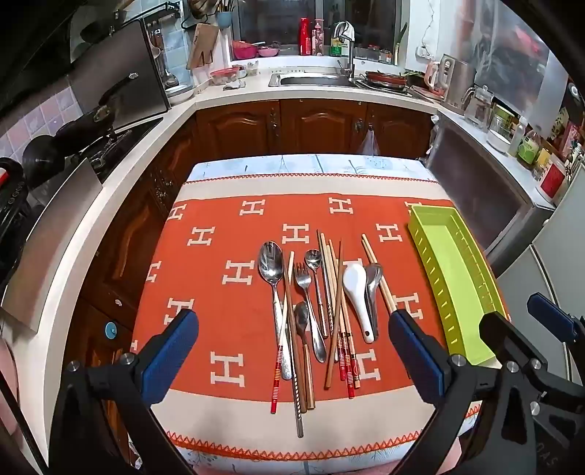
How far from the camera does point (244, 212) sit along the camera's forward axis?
1.412 feet

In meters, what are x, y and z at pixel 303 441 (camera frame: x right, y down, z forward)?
(0.014, 0.233, 0.196)

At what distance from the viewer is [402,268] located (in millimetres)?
346

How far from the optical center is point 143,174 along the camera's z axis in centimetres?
47.3

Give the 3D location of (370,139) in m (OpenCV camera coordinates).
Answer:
(0.352, -0.484, 0.881)

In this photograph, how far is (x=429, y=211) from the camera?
1.248 feet

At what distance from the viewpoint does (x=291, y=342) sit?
27.8 cm

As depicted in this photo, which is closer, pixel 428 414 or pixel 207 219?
pixel 428 414

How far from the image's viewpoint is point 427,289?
0.319 metres

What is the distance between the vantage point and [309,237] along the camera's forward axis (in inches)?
15.36

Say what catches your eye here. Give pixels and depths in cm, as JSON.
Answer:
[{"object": "orange cloth", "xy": [227, 329], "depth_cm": 29.1}, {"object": "white ceramic spoon", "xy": [356, 288], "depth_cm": 29.9}, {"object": "empty lime-green tray", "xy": [451, 270], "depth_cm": 33.5}, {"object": "sink", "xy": [310, 79], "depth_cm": 93.9}, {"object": "fork", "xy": [304, 281], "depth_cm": 31.7}, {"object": "large metal spoon", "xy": [271, 267], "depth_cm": 33.3}]

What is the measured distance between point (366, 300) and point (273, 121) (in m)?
0.819

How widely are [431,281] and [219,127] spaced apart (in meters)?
0.942

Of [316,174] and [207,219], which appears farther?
[316,174]

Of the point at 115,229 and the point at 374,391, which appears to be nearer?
the point at 374,391

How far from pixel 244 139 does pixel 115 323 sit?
84.3cm

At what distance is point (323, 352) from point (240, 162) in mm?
497

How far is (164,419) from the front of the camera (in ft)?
0.658
